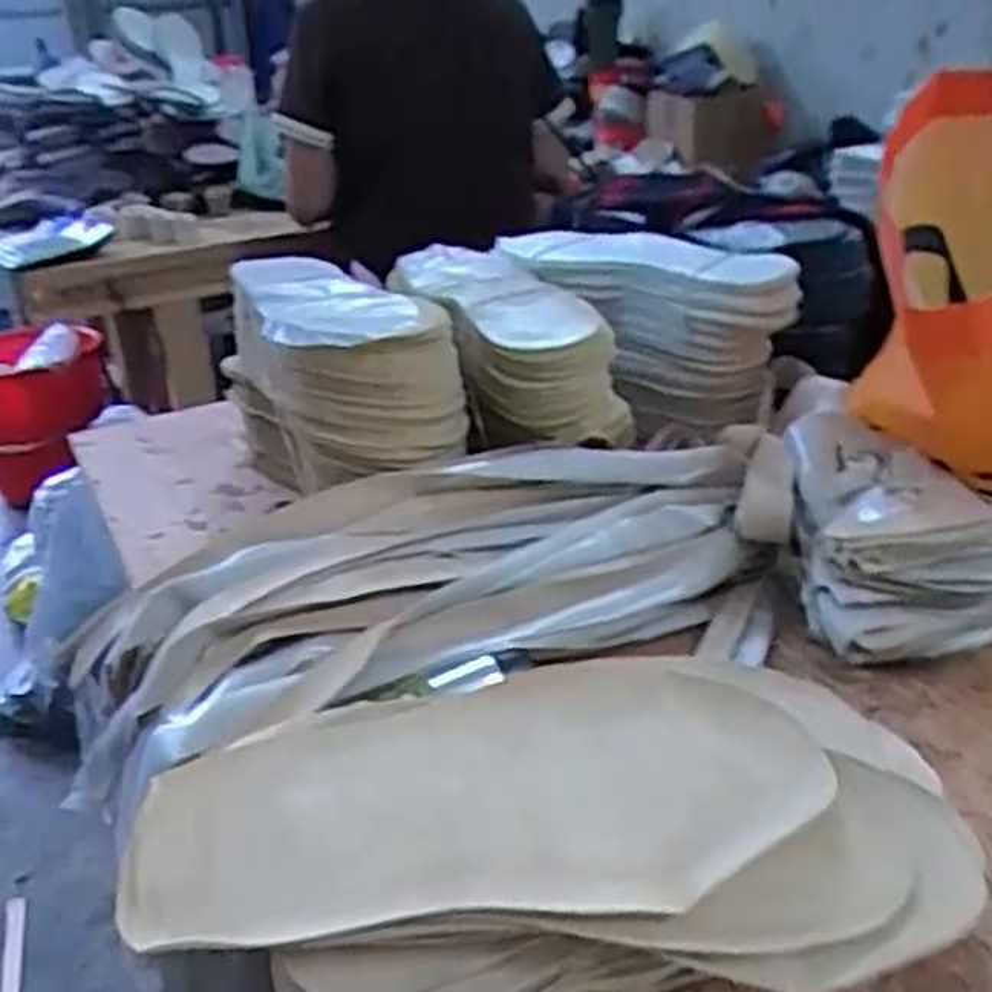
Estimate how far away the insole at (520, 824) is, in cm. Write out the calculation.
Edges: (127, 842), (837, 783)
Physical size ~ 25.3 cm
Size in the image = sqrt((837 - 127)**2 + (842 - 783)**2) = 712 px
Focal length ~ 1010 px
Depth = focal length * physical size / size in the image = 1010 * 25.3 / 712 = 35.9 cm
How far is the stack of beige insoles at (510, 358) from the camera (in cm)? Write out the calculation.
Edges: (397, 262), (632, 442)
Physical size ~ 21.6 cm
Size in the image = sqrt((632 - 397)**2 + (442 - 262)**2) = 296 px
Depth = focal length * physical size / size in the image = 1010 * 21.6 / 296 = 73.7 cm
